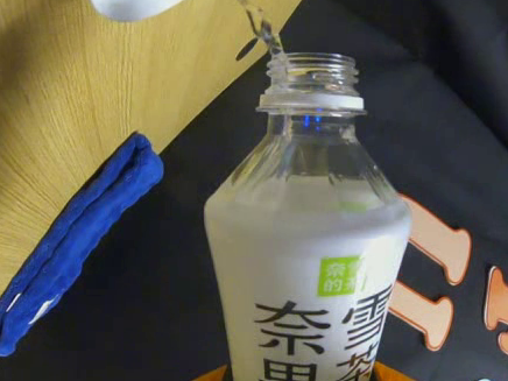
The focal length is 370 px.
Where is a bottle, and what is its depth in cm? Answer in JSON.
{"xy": [304, 213], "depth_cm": 8.4}
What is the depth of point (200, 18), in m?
0.362
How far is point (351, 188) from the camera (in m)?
0.090
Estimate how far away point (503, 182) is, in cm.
97.7
